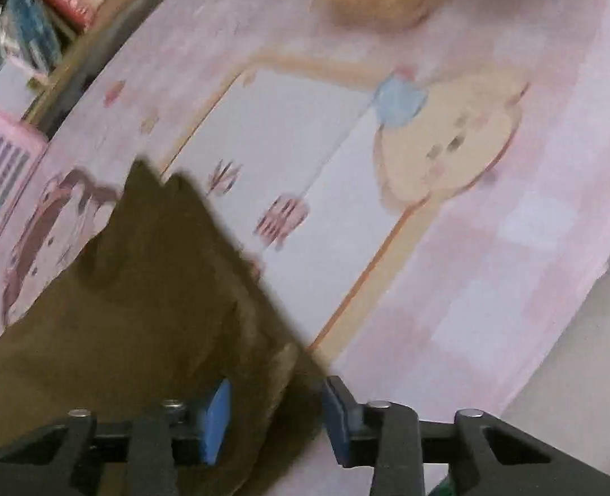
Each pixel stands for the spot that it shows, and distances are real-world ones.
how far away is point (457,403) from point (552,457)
about 0.086 m
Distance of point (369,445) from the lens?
about 0.087 m
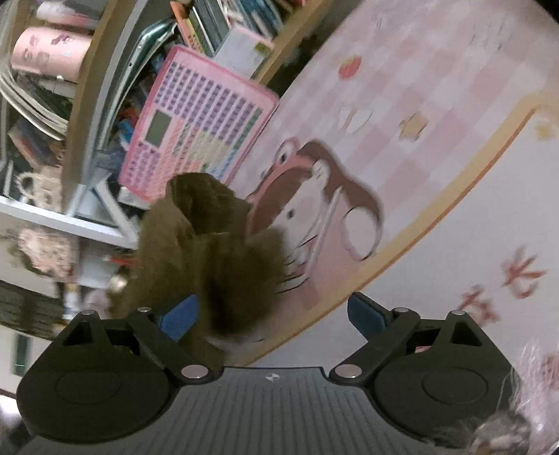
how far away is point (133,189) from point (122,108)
about 0.173 m
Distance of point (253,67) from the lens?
about 0.379 m
